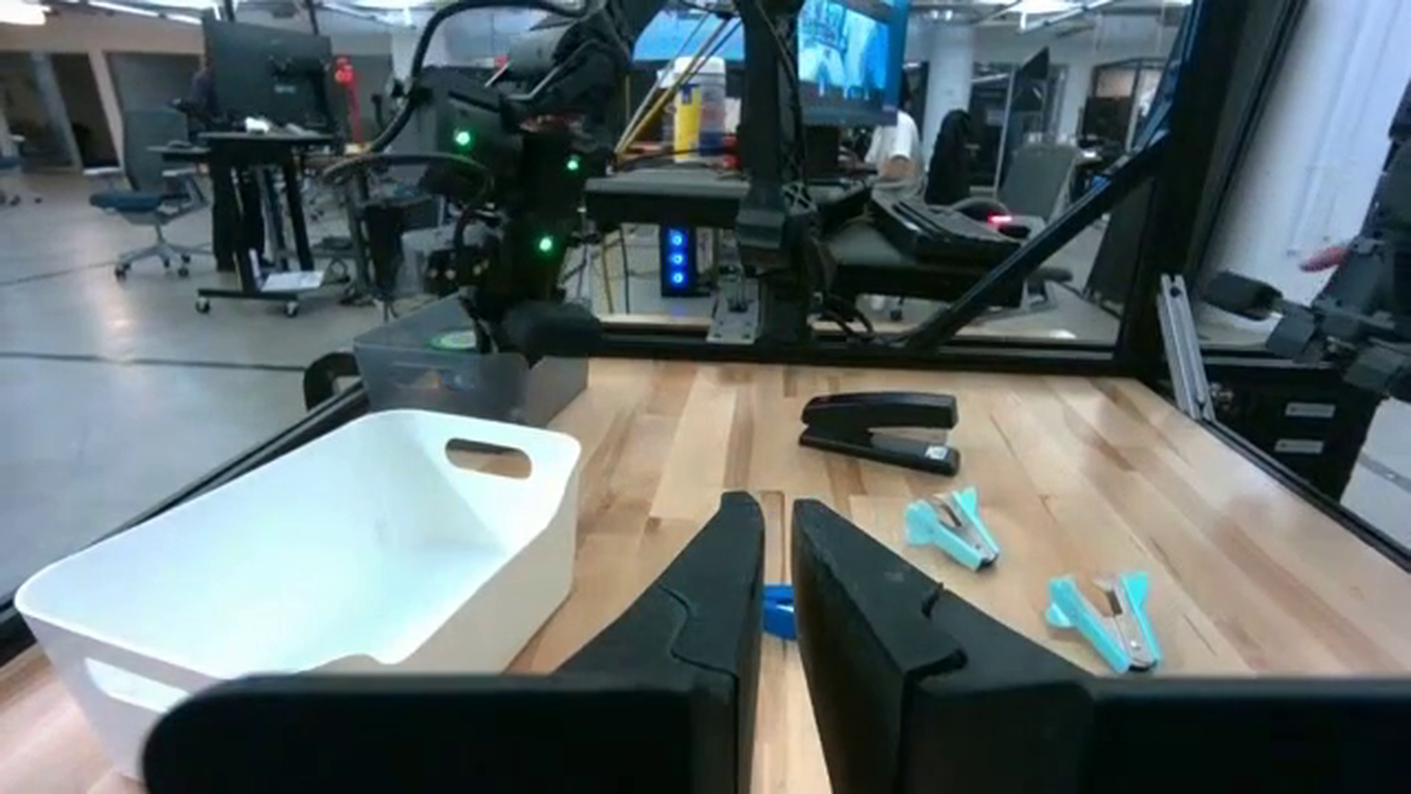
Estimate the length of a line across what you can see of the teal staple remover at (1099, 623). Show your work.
Actual size: about 4.6 cm
Opposite edges: (1057, 626), (1147, 620)
Size in the image = sqrt((1147 - 1057)^2 + (626 - 620)^2) = 90 px
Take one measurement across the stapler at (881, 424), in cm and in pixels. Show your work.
Actual size: about 5.1 cm
Opposite edges: (879, 458), (884, 392)
Size in the image = sqrt((884 - 879)^2 + (458 - 392)^2) = 66 px
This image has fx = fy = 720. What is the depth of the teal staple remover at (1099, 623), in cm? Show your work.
Distance from the camera = focal length * actual size / size in the image = 720 * 4.6 / 90 = 36.8 cm
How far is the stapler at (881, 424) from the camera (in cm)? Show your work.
Distance from the camera = focal length * actual size / size in the image = 720 * 5.1 / 66 = 55.6 cm
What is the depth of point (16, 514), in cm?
179.5
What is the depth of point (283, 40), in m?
2.831
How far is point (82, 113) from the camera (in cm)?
406.6
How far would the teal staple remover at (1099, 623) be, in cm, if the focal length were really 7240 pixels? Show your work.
Distance from the camera = focal length * actual size / size in the image = 7240 * 4.6 / 90 = 370.0 cm
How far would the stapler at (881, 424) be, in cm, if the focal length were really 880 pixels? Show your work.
Distance from the camera = focal length * actual size / size in the image = 880 * 5.1 / 66 = 68.0 cm
